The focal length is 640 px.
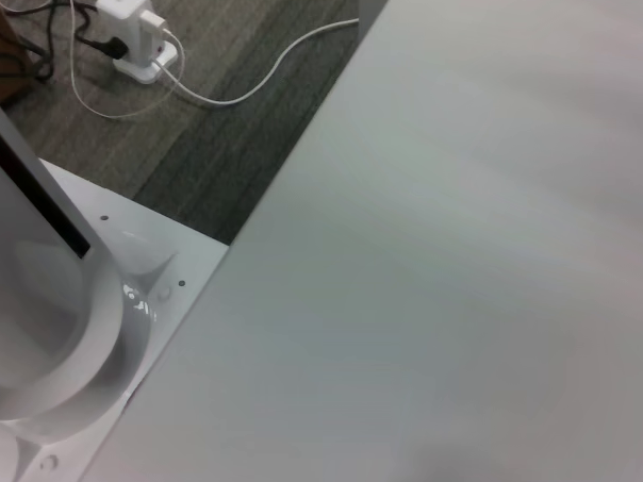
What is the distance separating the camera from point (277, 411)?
212mm

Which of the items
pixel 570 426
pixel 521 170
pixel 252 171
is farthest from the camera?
pixel 252 171

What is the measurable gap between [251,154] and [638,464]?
1.06 m

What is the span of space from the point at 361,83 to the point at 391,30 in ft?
0.10

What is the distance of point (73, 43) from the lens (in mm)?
1346

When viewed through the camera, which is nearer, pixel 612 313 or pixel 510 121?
pixel 612 313

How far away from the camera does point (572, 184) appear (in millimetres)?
244

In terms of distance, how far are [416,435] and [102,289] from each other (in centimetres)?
51.8

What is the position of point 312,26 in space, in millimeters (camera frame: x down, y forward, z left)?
(-447, 1345, 19)

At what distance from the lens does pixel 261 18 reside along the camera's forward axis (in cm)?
135.9

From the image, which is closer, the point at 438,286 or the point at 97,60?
the point at 438,286

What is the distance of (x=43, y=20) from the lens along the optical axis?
1.38 m

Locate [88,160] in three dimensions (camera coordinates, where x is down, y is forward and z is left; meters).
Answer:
(-0.151, 1.219, 0.435)

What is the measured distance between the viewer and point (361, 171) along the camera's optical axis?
0.25 metres

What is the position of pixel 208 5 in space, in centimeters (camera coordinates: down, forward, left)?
(-49.9, 137.9, 24.0)

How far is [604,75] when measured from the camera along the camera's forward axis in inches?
10.48

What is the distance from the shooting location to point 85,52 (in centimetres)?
133.4

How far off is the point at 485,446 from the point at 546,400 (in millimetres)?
25

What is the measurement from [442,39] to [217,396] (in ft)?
0.57

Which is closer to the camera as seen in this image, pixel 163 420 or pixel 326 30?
pixel 163 420

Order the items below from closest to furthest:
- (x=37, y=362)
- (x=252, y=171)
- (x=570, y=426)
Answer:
1. (x=570, y=426)
2. (x=37, y=362)
3. (x=252, y=171)

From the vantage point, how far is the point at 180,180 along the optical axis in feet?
3.90

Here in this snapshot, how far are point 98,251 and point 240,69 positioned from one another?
75.9 cm
